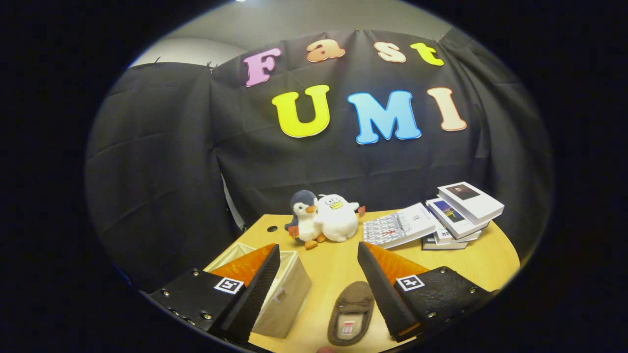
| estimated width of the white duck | 160 millimeters. |
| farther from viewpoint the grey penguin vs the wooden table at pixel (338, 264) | The grey penguin. |
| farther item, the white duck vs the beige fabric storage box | The white duck. |
